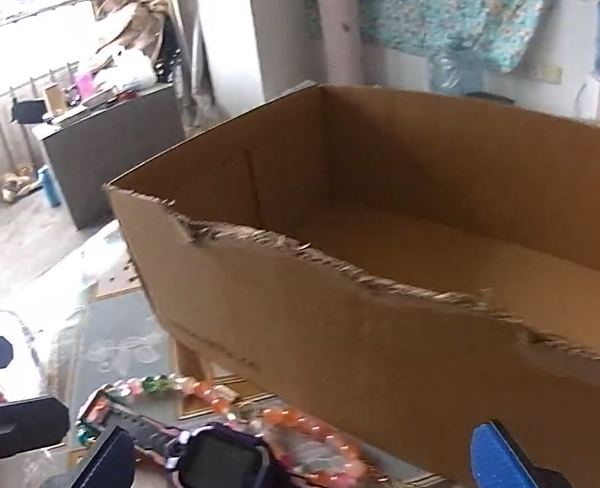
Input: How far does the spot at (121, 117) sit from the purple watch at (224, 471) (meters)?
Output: About 1.63 m.
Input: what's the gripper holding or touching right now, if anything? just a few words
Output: nothing that i can see
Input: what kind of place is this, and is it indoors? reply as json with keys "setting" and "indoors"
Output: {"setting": "cluttered room", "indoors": true}
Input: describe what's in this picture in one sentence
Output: an open cardboard box with a ragged edge sits on a table next to a smartwatch and some colorful beaded bracelets, with a cluttered room behind.
